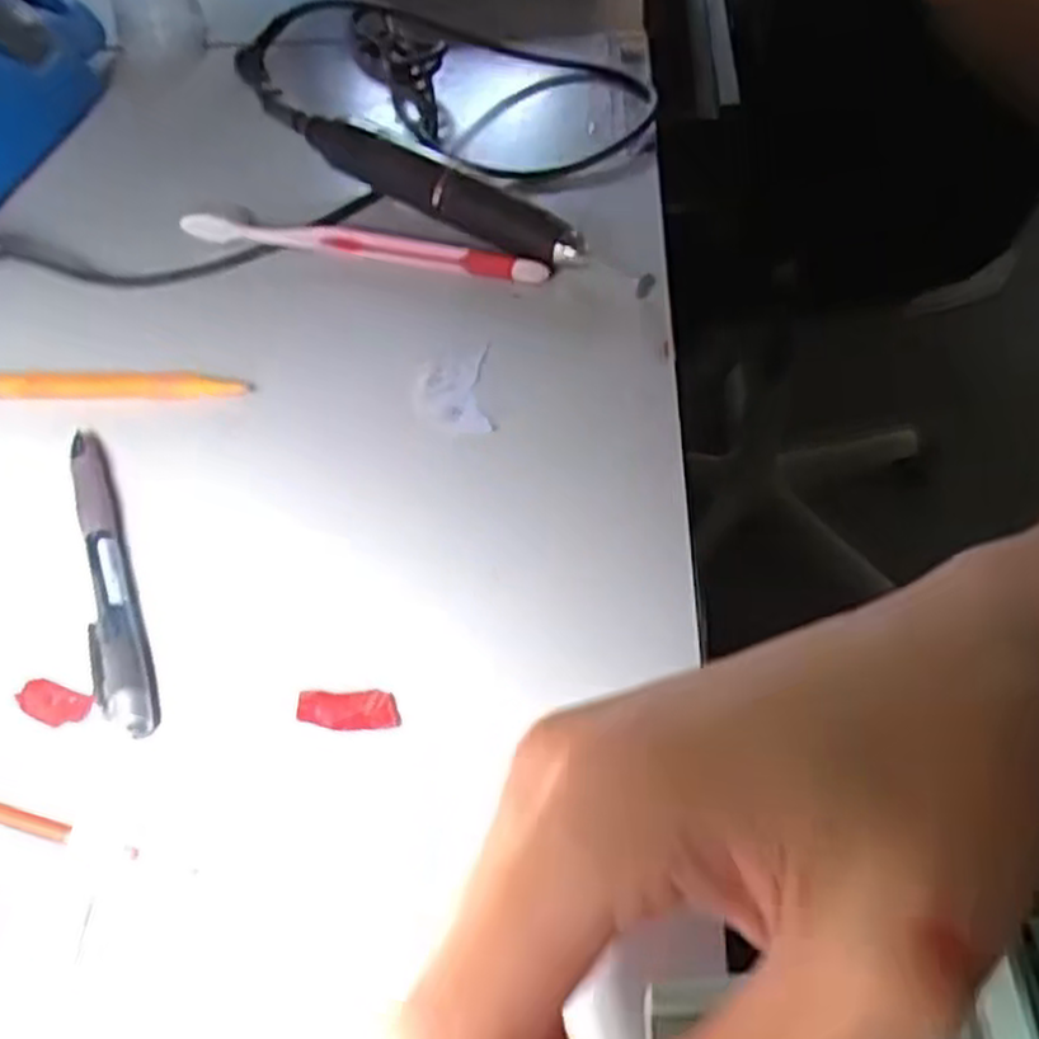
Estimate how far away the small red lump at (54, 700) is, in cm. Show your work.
Edge pixels: (18, 691), (86, 717)
Real span across the view ≈ 2.2 cm
Apparent span = √((86 − 18)² + (717 − 691)²) = 73 px
Focal length ≈ 1010 px
Depth = focal length × real span ÷ apparent span = 1010 × 2.2 ÷ 73 = 30.4 cm
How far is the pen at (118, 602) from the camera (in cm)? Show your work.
Edge pixels: (93, 432), (132, 737)
Real span across the view ≈ 10.1 cm
Apparent span = √((132 − 93)² + (737 − 432)²) = 307 px
Depth = focal length × real span ÷ apparent span = 1010 × 10.1 ÷ 307 = 33.2 cm
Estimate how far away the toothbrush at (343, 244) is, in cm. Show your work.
Edge pixels: (179, 223), (552, 270)
Real span across the view ≈ 16.8 cm
Apparent span = √((552 − 179)² + (270 − 223)²) = 376 px
Depth = focal length × real span ÷ apparent span = 1010 × 16.8 ÷ 376 = 45.1 cm
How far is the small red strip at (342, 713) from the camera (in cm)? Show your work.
Edge pixels: (295, 712), (398, 711)
Real span across the view ≈ 3.0 cm
Apparent span = √((398 − 295)² + (712 − 711)²) = 103 px
Depth = focal length × real span ÷ apparent span = 1010 × 3.0 ÷ 103 = 29.4 cm
